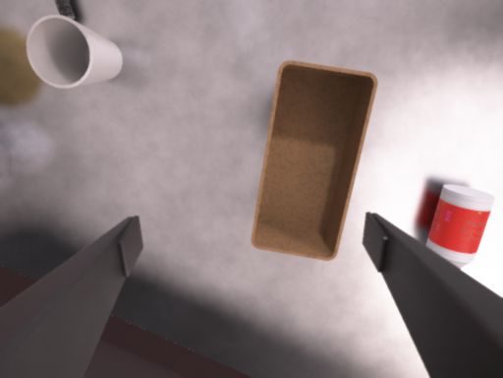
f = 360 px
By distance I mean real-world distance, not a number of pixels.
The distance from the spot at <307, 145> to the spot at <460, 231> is 21 centimetres.
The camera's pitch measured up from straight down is 16 degrees.
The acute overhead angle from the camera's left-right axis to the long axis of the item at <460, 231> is 83 degrees.
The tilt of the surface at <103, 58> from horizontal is 83 degrees.
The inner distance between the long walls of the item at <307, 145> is 9 centimetres.
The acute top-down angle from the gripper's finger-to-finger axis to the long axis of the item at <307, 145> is 81 degrees.
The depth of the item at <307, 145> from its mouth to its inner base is 7 centimetres.
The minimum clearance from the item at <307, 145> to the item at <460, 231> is 12 centimetres.
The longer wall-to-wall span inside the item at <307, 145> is 20 centimetres.
